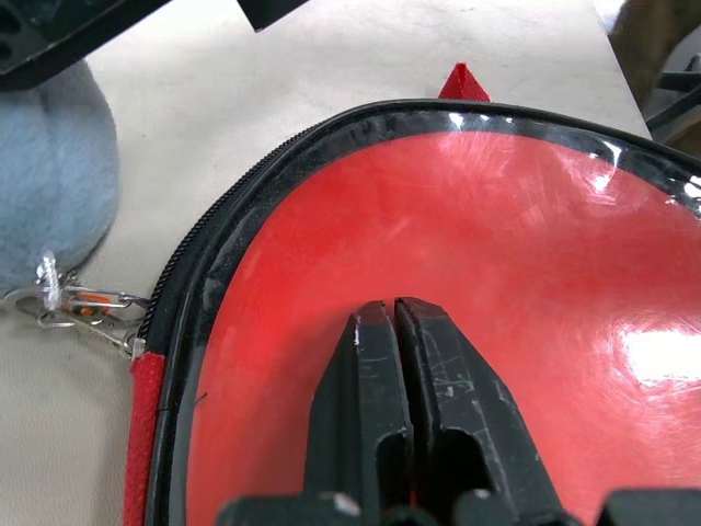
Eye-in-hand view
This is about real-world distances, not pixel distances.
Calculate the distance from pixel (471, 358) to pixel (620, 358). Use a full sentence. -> Pixel (620, 358) lies at a distance from pixel (471, 358) of about 0.067 m.
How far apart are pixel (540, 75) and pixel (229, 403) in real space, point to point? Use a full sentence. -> The distance of pixel (540, 75) from pixel (229, 403) is about 0.196 m.
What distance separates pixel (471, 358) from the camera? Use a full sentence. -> Pixel (471, 358) appears at a camera distance of 0.070 m.
